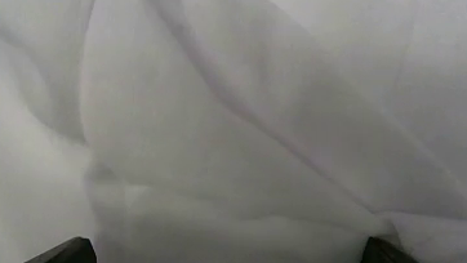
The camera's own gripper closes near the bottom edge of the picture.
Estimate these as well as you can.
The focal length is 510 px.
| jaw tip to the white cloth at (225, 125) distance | 37 mm. |
